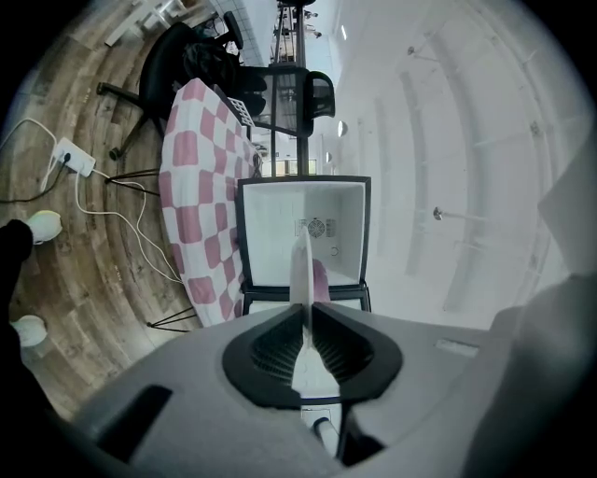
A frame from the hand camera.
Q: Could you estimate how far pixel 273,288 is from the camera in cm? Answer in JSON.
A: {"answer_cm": 50.1}
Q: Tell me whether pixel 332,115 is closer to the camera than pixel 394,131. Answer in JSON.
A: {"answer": true}
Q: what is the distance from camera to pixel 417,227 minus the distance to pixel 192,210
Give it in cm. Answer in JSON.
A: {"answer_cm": 244.4}
